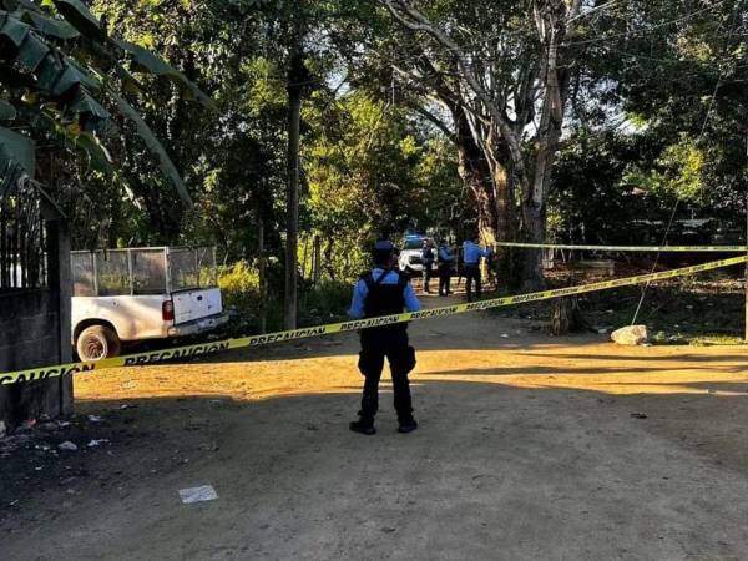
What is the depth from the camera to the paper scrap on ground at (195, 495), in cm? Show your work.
Edge pixels: (179, 497), (216, 491)
True span across the line of sight ≈ 26.1 cm
Span in the image = sqrt((216 - 179)^2 + (497 - 491)^2) = 37 px
Focal length ≈ 720 px
Depth = focal length * true span / span in the image = 720 * 26.1 / 37 = 507.9 cm
